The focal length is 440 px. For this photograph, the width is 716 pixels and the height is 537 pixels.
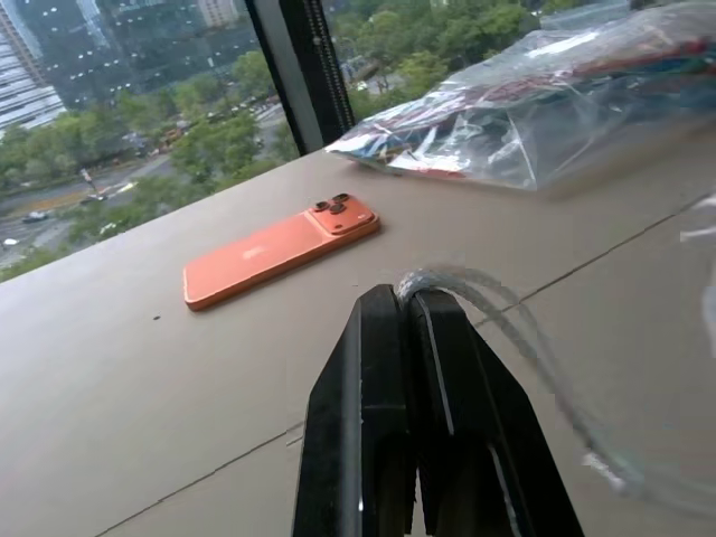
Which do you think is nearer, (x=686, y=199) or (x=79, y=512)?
(x=79, y=512)

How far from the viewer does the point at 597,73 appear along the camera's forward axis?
1.158 ft

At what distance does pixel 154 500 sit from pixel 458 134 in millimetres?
341

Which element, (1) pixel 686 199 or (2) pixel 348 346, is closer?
(2) pixel 348 346

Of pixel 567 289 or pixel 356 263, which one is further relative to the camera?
pixel 356 263

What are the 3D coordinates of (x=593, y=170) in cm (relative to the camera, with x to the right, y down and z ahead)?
(18.0, -7.7, 33.5)

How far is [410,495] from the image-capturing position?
0.207ft

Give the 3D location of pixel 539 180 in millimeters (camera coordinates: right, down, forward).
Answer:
(129, -64, 313)

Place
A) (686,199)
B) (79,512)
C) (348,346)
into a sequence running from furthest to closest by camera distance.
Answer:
1. (686,199)
2. (79,512)
3. (348,346)

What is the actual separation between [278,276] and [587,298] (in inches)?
8.60

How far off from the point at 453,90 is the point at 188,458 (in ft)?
1.36

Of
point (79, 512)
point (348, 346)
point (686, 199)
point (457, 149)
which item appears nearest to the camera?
point (348, 346)

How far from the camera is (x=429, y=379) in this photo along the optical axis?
66 mm

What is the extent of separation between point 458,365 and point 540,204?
27.9 centimetres

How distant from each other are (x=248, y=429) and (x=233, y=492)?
0.03m

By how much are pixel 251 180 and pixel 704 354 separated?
21.17 inches

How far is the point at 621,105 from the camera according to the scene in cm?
34.1

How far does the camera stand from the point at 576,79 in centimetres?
35.3

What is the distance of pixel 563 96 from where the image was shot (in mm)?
346

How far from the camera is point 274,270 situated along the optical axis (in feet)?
1.10

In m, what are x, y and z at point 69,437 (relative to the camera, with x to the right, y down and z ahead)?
(-0.164, 0.095, 0.243)

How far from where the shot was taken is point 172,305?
1.158ft

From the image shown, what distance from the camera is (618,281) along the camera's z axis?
0.22 meters
